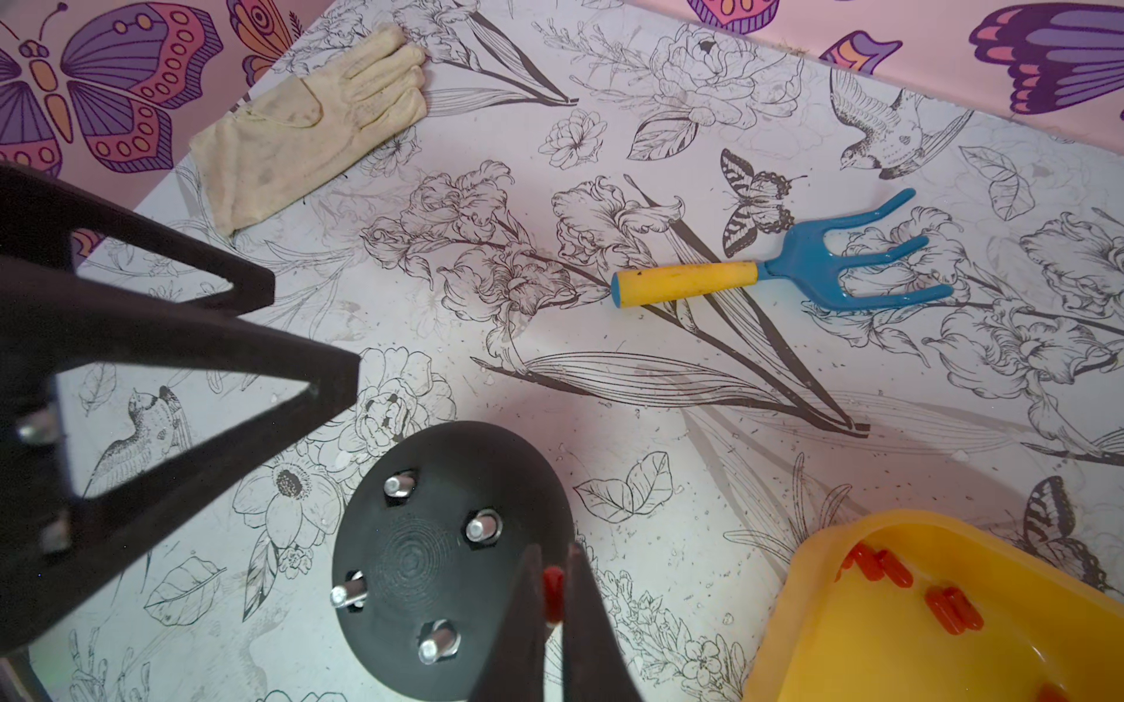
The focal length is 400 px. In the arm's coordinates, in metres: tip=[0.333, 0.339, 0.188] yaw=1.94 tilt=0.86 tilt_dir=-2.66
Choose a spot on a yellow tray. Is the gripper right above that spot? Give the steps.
Yellow tray: pixel (853, 527)
Going straight down, the gripper lands at: (554, 569)
Gap right in the picture ≈ 0.129 m
Gap up in the picture ≈ 0.008 m
Picture right, in the arm's axes = (cos(yaw), sin(yaw)) = (cos(1.94), sin(1.94)) = (-0.361, 0.933)
Picture up, in the arm's axes = (-sin(yaw), cos(yaw)) = (-0.933, -0.361)
Move = gap right · picture right + gap up · picture up = 0.129 · (-0.361, 0.933) + 0.008 · (-0.933, -0.361) = (-0.054, 0.117) m
Goal = tip + move = (0.333, 0.339) + (-0.054, 0.117) = (0.279, 0.456) m
Distance to move = √((-0.054)² + 0.117²) = 0.129 m
Lined up (within 0.02 m)? 0.129 ≥ 0.02, so no
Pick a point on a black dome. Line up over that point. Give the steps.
Black dome: pixel (414, 560)
Going straight down, the gripper lands at: (554, 569)
Gap right in the picture ≈ -0.060 m
Gap up in the picture ≈ -0.003 m
Picture right, in the arm's axes = (cos(yaw), sin(yaw)) = (cos(1.94), sin(1.94)) = (-0.361, 0.933)
Picture up, in the arm's axes = (-sin(yaw), cos(yaw)) = (-0.933, -0.361)
Move = gap right · picture right + gap up · picture up = -0.060 · (-0.361, 0.933) + (-0.003) · (-0.933, -0.361) = (0.024, -0.055) m
Goal = tip + move = (0.333, 0.339) + (0.024, -0.055) = (0.357, 0.284) m
Distance to move = √(0.024² + (-0.055)²) = 0.060 m
Lined up before the move (within 0.02 m)? 0.060 ≥ 0.02, so no
